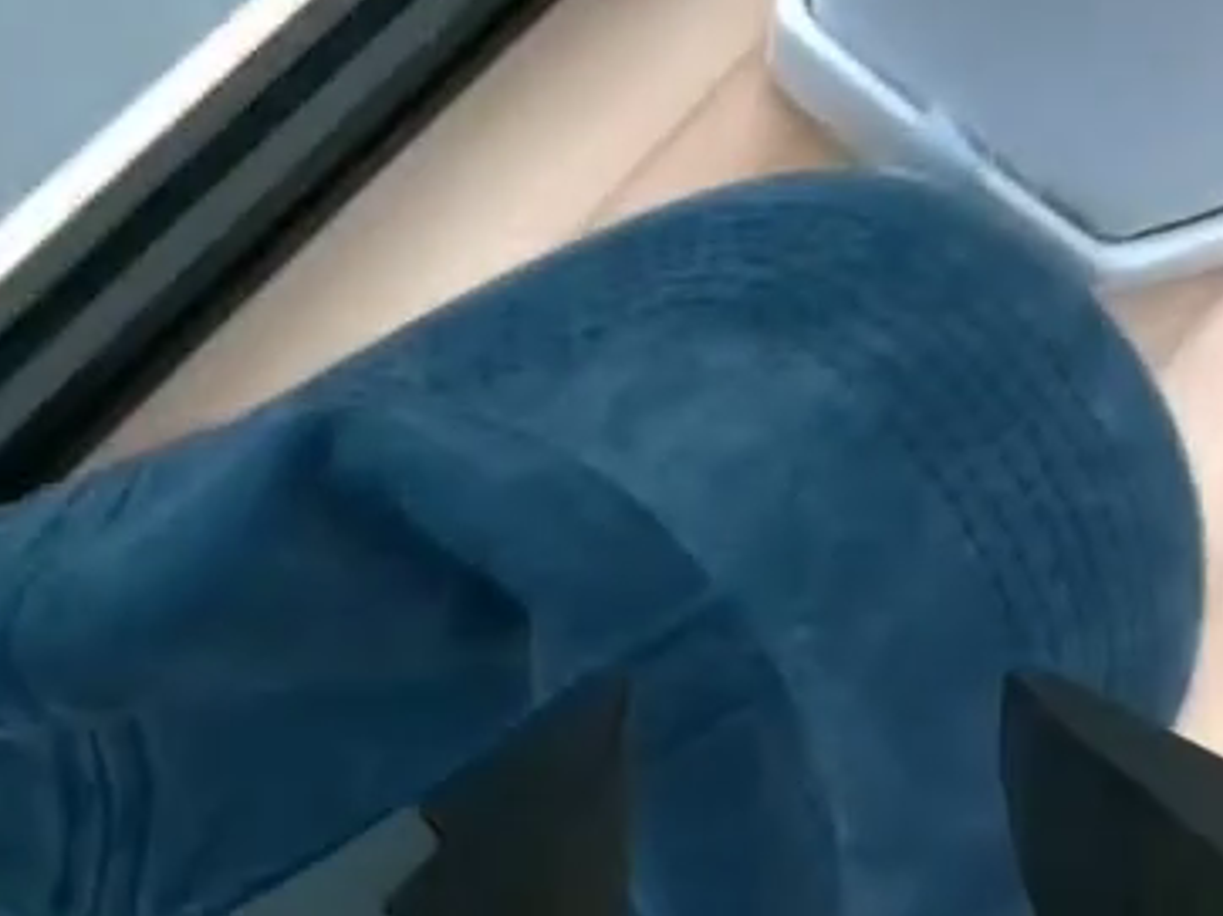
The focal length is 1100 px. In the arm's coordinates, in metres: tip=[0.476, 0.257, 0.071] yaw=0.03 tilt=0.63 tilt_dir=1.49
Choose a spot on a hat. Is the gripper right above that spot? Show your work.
Hat: pixel (751, 390)
Going straight down, the gripper lands at: (806, 738)
Error right in the picture: about -0.006 m
Error up in the picture: about 0.041 m
Picture right, in the arm's axes = (cos(yaw), sin(yaw)) = (cos(0.03), sin(0.03)) = (1.000, 0.030)
Picture up, in the arm's axes = (-sin(yaw), cos(yaw)) = (-0.030, 1.000)
Move = error right * picture right + error up * picture up = -0.006 * (1.000, 0.030) + 0.041 * (-0.030, 1.000) = (-0.007, 0.041) m
New position = tip + move = (0.476, 0.257) + (-0.007, 0.041) = (0.469, 0.298) m
Length of the move = sqrt((-0.007)^2 + 0.041^2) = 0.042 m
Lined up (within 0.02 m)? 0.042 >= 0.02, so no
